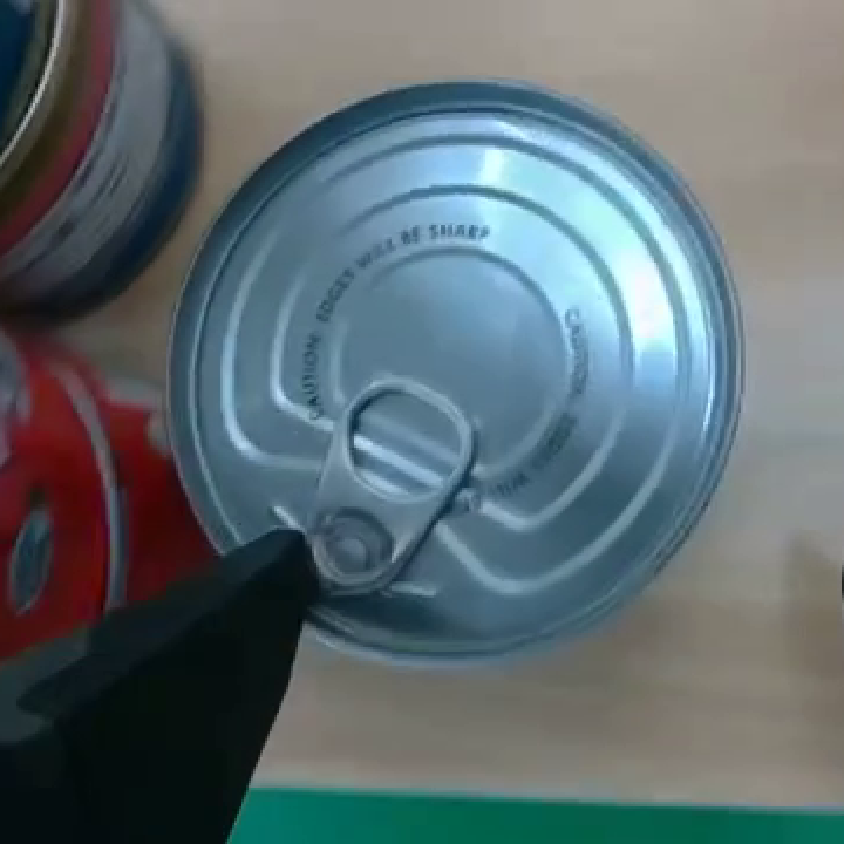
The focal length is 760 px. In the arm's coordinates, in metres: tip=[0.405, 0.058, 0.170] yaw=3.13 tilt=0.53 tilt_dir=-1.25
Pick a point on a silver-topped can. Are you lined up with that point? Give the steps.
Silver-topped can: at (460, 378)
Going straight down, the gripper lands at: (580, 562)
Error right in the image ≈ -0.014 m
Error up in the image ≈ 0.025 m
Image right, in the arm's axes = (cos(yaw), sin(yaw)) = (cos(3.13), sin(3.13)) = (-1.000, 0.012)
Image up, in the arm's axes = (-sin(yaw), cos(yaw)) = (-0.012, -1.000)
Move = error right * image right + error up * image up = -0.014 * (-1.000, 0.012) + 0.025 * (-0.012, -1.000) = (0.014, -0.025) m
Target = tip + move = (0.405, 0.058) + (0.014, -0.025) = (0.419, 0.033) m
Distance to move = sqrt(0.014^2 + (-0.025)^2) = 0.029 m
Lined up (within 0.02 m)? 0.029 >= 0.02, so no
